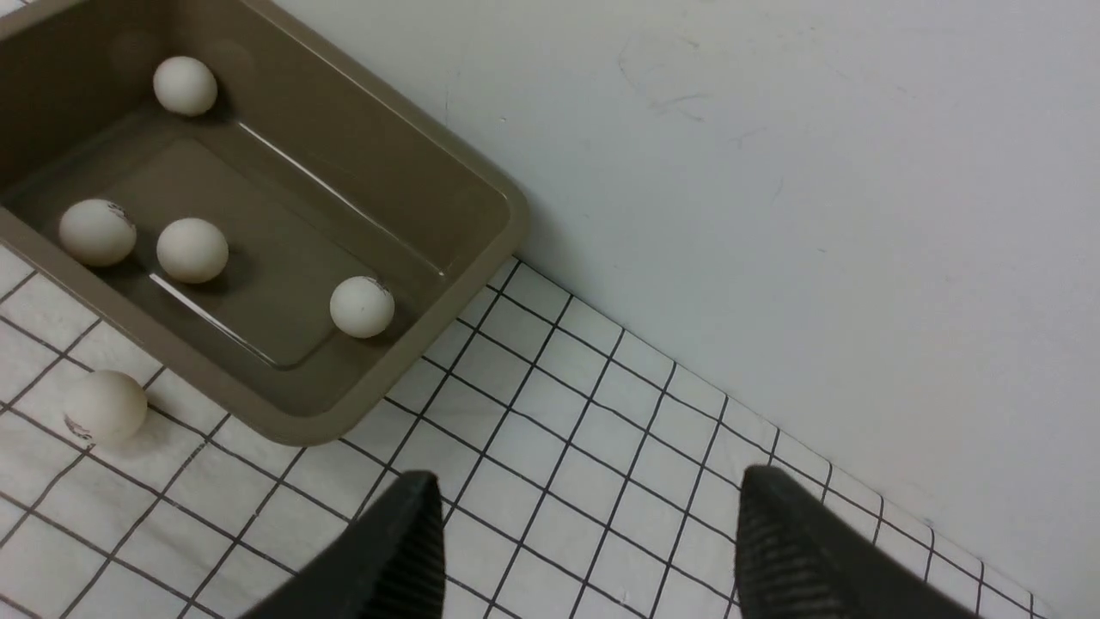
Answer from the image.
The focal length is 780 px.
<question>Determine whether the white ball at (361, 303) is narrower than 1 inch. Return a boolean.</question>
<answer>false</answer>
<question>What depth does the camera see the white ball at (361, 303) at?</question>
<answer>approx. 19.2 inches</answer>
